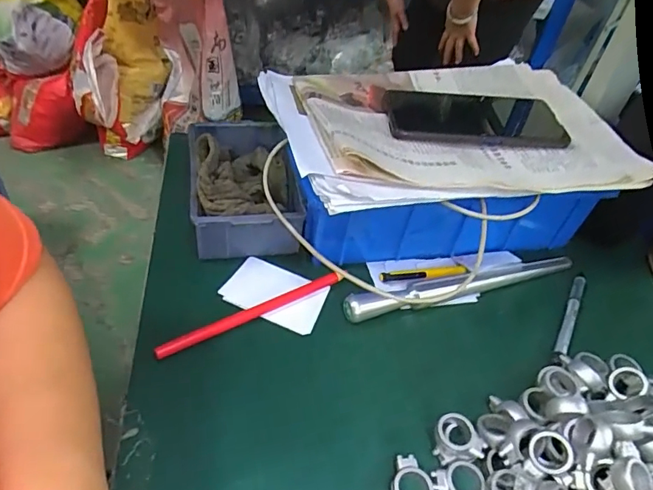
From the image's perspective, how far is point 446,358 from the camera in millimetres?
395

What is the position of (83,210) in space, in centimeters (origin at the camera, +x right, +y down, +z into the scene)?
(-81.0, -11.7, 161.7)

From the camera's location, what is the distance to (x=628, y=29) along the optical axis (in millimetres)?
435

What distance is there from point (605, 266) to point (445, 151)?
226mm

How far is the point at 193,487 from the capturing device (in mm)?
300

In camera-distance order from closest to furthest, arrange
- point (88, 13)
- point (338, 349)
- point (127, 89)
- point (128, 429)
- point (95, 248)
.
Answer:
point (128, 429) → point (338, 349) → point (95, 248) → point (127, 89) → point (88, 13)

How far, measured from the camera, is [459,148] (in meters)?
0.417

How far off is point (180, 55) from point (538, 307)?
6.436 ft

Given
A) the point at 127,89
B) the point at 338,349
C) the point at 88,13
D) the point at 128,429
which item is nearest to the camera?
the point at 128,429

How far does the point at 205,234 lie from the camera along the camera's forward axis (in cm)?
40.2

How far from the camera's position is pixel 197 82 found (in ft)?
5.452

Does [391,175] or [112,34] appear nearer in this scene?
[391,175]

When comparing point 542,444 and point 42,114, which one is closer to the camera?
point 542,444

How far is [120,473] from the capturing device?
30.2 cm

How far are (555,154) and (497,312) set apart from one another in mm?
147

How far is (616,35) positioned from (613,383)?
311mm

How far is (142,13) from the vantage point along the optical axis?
1.825 m

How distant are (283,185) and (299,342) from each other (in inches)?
6.53

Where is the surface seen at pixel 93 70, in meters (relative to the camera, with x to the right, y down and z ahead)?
(-0.821, -0.617, 1.712)

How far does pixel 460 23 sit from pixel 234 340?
0.948 m

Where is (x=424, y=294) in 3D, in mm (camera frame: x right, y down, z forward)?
(83, 42, 411)

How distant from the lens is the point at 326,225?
41.6 cm

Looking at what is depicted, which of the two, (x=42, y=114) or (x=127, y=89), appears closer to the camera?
(x=127, y=89)
